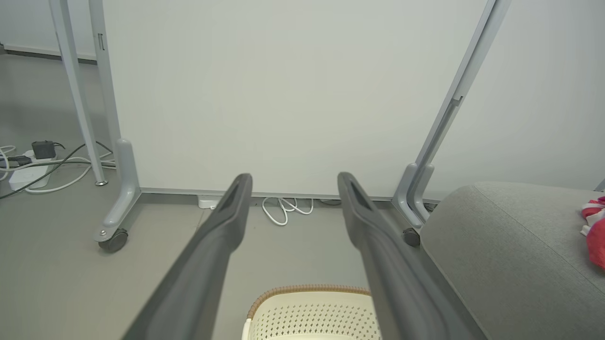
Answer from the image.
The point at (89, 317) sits 46 cm from the camera.
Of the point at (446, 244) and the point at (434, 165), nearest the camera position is the point at (446, 244).
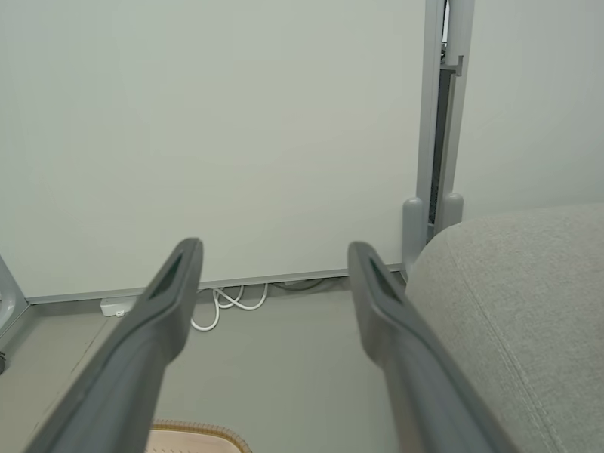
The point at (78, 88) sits 63 cm from the camera.
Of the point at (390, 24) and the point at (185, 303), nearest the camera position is the point at (185, 303).
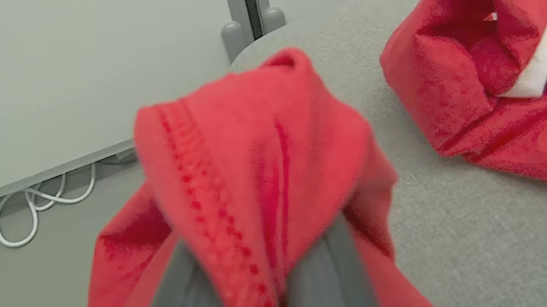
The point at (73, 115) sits 79 cm from the camera.
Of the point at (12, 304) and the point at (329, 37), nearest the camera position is the point at (329, 37).
